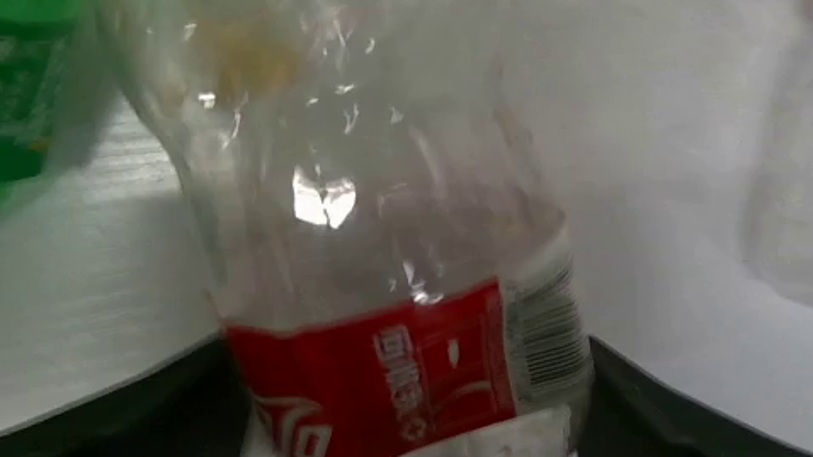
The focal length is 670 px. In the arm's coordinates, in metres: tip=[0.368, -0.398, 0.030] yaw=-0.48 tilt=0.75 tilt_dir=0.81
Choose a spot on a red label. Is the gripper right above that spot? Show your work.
Red label: pixel (385, 383)
Spot straight below the gripper: (408, 345)
Offset right in the image ≈ -0.012 m
Offset up in the image ≈ 0.004 m
Image right, in the arm's axes = (cos(yaw), sin(yaw)) = (cos(-0.48), sin(-0.48)) = (0.887, -0.462)
Image up, in the arm's axes = (-sin(yaw), cos(yaw)) = (0.462, 0.887)
Move = offset right × image right + offset up × image up = -0.012 × (0.887, -0.462) + 0.004 × (0.462, 0.887) = (-0.009, 0.009) m
Goal = tip + move = (0.368, -0.398) + (-0.009, 0.009) = (0.359, -0.389) m
Length of the move = √((-0.009)² + 0.009²) = 0.013 m
Lined up (within 0.02 m)? 0.013 < 0.02, so yes
